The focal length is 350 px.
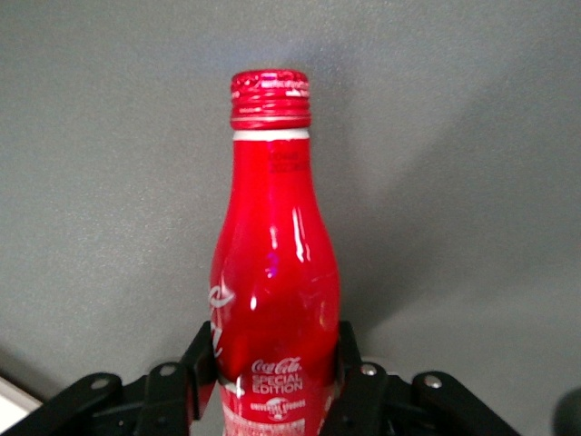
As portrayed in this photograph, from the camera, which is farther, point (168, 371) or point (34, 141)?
point (34, 141)

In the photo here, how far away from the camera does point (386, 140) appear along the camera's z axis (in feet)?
0.455

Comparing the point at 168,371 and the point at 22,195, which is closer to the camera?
the point at 168,371

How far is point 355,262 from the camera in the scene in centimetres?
15.3

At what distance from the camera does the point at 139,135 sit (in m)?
0.143

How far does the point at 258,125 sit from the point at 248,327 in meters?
0.067

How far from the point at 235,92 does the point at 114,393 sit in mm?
99

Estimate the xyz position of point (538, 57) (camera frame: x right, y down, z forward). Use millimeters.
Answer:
(91, -60, 129)

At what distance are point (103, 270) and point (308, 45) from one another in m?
0.132

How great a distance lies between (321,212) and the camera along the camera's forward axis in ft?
0.487

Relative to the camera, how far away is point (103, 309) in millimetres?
164

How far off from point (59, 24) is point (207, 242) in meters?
0.101

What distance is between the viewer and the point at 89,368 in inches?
6.83

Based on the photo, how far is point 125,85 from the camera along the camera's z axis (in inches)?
5.43

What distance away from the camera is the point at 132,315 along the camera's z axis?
0.164 m

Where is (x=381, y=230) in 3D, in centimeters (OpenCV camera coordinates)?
(3.7, 0.5, 14.8)

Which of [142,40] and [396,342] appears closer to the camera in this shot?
[142,40]
